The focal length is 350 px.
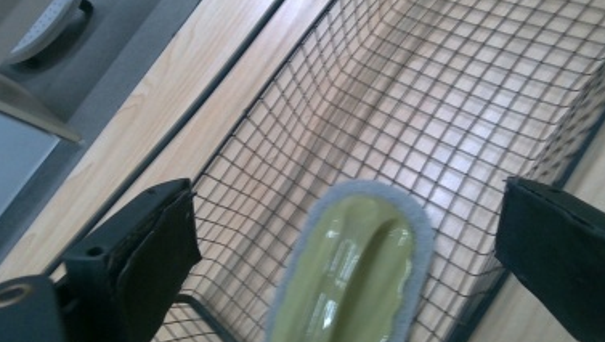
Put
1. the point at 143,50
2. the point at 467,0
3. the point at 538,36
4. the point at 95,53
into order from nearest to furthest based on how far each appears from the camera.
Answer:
the point at 538,36 < the point at 467,0 < the point at 143,50 < the point at 95,53

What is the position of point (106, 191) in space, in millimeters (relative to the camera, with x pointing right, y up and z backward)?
(-180, -19, -322)

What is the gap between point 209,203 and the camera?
0.907ft

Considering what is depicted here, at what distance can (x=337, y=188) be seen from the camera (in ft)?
0.734

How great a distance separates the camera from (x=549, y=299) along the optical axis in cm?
7.8

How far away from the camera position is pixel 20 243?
33.6 centimetres

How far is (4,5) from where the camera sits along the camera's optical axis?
38.71 inches

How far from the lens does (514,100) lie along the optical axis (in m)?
0.223

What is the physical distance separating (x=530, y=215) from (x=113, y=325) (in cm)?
9.1

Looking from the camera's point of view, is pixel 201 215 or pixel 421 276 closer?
pixel 421 276

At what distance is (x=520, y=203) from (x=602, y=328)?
3.0 centimetres

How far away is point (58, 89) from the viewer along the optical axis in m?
1.428

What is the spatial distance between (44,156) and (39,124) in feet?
0.364

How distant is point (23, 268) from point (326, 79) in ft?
1.069

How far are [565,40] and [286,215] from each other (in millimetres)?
220

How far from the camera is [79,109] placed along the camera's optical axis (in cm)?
134.4

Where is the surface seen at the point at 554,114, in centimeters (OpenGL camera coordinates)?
(15.6, 3.5, -21.1)

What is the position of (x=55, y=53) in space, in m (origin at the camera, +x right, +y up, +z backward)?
(-1.073, 0.509, -1.524)

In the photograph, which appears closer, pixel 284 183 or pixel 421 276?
pixel 421 276

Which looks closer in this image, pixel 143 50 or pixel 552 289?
pixel 552 289

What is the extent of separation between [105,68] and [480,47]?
58.58 inches

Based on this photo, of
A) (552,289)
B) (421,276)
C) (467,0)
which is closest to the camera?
(552,289)

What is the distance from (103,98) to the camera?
4.337ft
